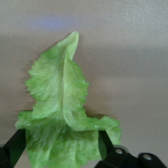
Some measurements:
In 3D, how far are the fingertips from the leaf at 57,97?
approximately 52 mm
